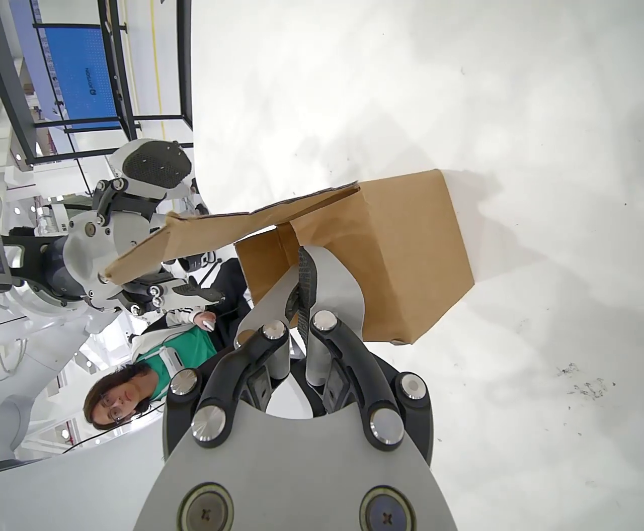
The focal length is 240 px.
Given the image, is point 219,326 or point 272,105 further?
point 219,326

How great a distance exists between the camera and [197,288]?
0.195 metres

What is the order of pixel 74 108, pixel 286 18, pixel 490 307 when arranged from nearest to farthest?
pixel 490 307, pixel 286 18, pixel 74 108

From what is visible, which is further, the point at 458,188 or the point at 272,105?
the point at 272,105

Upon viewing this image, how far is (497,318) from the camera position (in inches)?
5.86

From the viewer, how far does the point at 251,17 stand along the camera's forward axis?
23.7 centimetres

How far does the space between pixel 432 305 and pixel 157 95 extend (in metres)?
3.099

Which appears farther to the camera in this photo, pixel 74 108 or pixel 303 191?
pixel 74 108

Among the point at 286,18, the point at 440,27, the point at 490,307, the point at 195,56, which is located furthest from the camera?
the point at 195,56

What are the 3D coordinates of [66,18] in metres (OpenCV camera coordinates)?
(-2.170, -2.316, 1.956)

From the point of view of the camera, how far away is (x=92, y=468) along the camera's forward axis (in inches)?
13.18

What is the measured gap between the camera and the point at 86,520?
0.285 m

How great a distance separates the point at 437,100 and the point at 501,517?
33.2cm

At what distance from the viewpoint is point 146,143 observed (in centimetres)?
17.0

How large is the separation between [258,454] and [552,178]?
16.6cm

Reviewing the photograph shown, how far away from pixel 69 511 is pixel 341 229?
488 millimetres

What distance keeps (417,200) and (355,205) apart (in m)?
0.041

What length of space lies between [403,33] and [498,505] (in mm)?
366

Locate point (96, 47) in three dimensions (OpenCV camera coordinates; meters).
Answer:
(-1.941, -2.097, 2.118)

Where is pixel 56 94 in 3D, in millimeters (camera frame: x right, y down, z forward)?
(-2305, -1630, 2115)

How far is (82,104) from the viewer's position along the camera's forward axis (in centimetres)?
227.0

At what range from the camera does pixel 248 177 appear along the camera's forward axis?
1.178ft

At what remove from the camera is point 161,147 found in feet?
0.591
